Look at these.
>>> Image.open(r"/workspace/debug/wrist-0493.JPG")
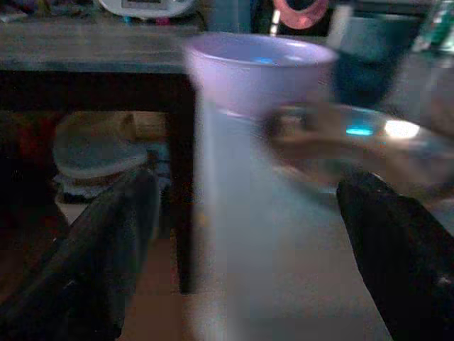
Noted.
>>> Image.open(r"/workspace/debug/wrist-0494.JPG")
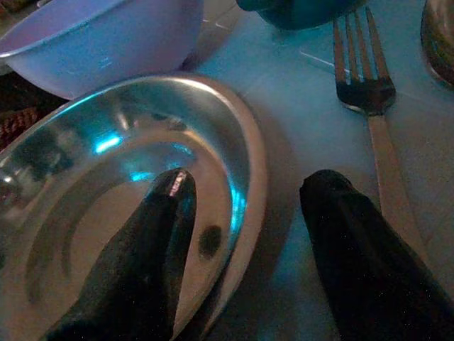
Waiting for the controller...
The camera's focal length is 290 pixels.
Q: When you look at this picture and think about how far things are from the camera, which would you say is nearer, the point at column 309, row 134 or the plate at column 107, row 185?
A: Measured from the camera, the closer of the point at column 309, row 134 and the plate at column 107, row 185 is the point at column 309, row 134.
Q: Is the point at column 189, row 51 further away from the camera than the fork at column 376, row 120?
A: yep
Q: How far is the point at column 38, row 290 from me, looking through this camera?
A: The depth of the point at column 38, row 290 is 13.0 centimetres.
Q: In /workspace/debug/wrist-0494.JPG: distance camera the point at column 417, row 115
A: Looking through the camera, the point at column 417, row 115 is about 11.5 centimetres away.
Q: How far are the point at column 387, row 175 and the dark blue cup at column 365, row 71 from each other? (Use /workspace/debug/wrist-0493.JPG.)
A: The distance of the point at column 387, row 175 from the dark blue cup at column 365, row 71 is about 13.0 centimetres.
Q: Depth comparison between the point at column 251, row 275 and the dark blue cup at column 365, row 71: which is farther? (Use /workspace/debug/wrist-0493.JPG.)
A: Of the point at column 251, row 275 and the dark blue cup at column 365, row 71, the one with the larger depth is the dark blue cup at column 365, row 71.
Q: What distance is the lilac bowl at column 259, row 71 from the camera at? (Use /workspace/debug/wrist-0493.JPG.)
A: The lilac bowl at column 259, row 71 is at a depth of 22.7 centimetres.
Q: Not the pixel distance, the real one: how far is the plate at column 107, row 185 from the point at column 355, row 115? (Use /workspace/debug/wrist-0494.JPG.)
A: The direct distance between the plate at column 107, row 185 and the point at column 355, row 115 works out to 13.4 centimetres.
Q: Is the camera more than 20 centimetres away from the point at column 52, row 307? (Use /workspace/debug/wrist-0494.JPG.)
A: nope
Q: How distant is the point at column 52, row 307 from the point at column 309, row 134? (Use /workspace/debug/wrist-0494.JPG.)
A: The Euclidean distance from the point at column 309, row 134 to the point at column 52, row 307 measures 13.6 centimetres.
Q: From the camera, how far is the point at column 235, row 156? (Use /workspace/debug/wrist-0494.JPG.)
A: Looking through the camera, the point at column 235, row 156 is about 12.0 centimetres away.
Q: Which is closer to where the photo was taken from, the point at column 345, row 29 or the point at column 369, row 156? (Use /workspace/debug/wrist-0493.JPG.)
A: Between the point at column 345, row 29 and the point at column 369, row 156, the lens is nearest to the point at column 369, row 156.
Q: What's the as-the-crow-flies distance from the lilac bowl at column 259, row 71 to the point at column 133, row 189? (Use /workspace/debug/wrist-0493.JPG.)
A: distance from the lilac bowl at column 259, row 71 to the point at column 133, row 189 is roughly 17.4 centimetres
